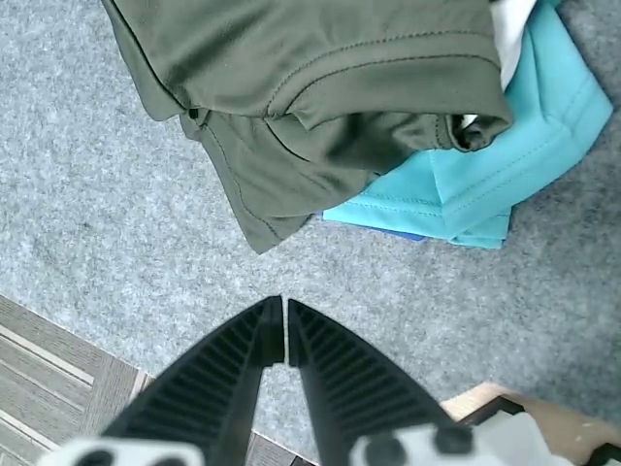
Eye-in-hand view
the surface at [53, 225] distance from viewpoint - 30.5 cm
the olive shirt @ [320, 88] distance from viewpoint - 17.1 cm
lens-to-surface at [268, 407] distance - 27.1 cm
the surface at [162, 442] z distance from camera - 7.7 cm
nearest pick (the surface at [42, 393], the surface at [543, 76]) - the surface at [543, 76]
